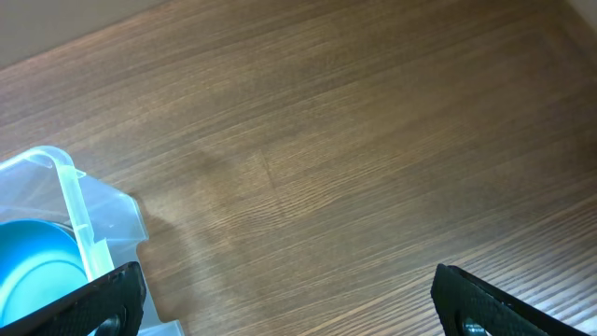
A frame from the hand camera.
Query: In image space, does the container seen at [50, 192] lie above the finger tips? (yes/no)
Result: Yes
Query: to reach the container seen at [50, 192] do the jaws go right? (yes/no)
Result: No
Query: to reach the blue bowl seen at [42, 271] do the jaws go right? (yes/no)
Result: No
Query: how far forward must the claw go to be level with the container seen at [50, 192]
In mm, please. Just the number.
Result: 199
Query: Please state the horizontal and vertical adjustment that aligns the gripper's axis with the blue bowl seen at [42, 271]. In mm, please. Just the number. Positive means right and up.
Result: [-287, -176]
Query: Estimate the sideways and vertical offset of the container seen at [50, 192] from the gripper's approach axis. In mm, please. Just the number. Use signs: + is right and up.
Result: [-256, -83]
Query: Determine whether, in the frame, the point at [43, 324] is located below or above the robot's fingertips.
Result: Below
